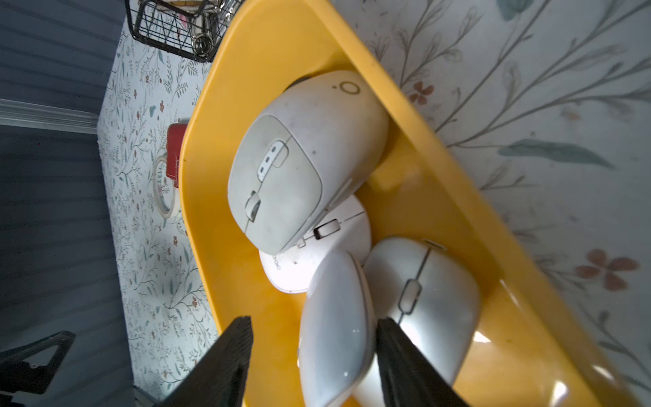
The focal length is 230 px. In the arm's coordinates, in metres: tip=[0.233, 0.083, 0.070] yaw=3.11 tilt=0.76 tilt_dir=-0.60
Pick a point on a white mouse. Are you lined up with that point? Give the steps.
White mouse: pixel (342, 231)
Spot straight below the gripper: (381, 276)
Error right in the image ≈ -0.015 m
Error up in the image ≈ 0.031 m
Image right, in the arm's axes = (cos(yaw), sin(yaw)) = (cos(3.11), sin(3.11)) = (-1.000, 0.032)
Image up, in the arm's axes = (-sin(yaw), cos(yaw)) = (-0.032, -1.000)
Move = error right × image right + error up × image up = -0.015 × (-1.000, 0.032) + 0.031 × (-0.032, -1.000) = (0.014, -0.031) m
Target = tip + move = (0.233, 0.083) + (0.014, -0.031) = (0.247, 0.052) m
Length of the move = √(0.014² + (-0.031)²) = 0.034 m
Lined up (within 0.02 m)? 0.034 ≥ 0.02, so no
